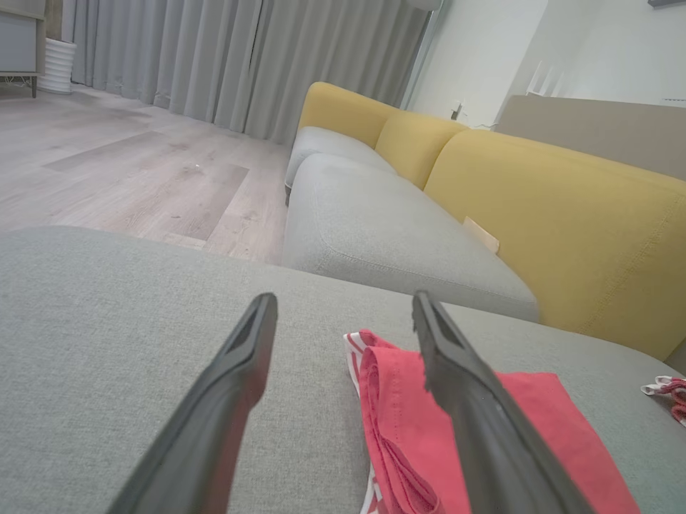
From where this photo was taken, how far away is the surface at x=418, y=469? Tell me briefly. About 0.20 m.
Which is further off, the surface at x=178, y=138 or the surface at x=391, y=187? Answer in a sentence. That would be the surface at x=178, y=138.
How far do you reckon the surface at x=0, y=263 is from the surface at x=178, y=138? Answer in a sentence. It's about 2.52 m.
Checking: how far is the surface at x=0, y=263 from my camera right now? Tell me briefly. About 0.31 m from the camera.
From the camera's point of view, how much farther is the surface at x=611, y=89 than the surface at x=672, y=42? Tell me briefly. Roughly 0.23 m.
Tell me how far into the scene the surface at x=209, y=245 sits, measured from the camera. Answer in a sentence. It's roughly 1.23 m from the lens.
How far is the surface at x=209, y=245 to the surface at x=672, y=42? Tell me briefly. Just about 1.89 m.
